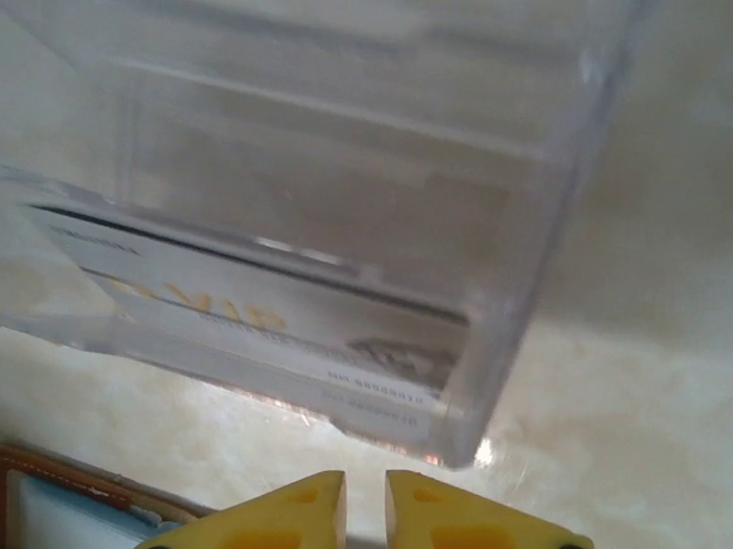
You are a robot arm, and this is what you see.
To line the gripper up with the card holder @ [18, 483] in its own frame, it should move 4.8 inches left and 2.3 inches down.
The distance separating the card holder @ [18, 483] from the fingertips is 5.8 inches.
